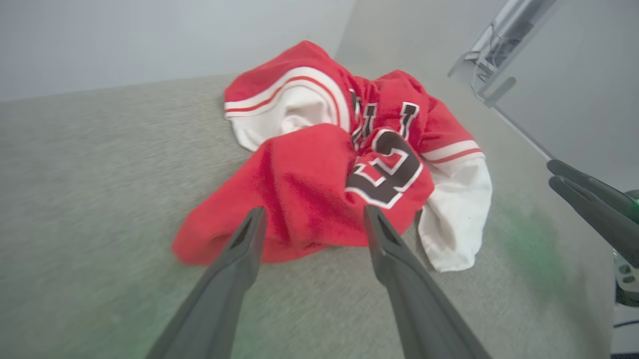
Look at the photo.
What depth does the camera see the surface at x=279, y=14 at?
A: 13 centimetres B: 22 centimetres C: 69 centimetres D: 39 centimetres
D

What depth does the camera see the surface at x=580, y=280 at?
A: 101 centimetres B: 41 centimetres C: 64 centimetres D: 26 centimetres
D

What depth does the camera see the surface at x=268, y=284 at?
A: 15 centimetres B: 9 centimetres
A

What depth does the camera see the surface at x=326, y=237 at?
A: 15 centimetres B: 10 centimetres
A

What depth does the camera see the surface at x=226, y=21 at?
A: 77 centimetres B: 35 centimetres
B

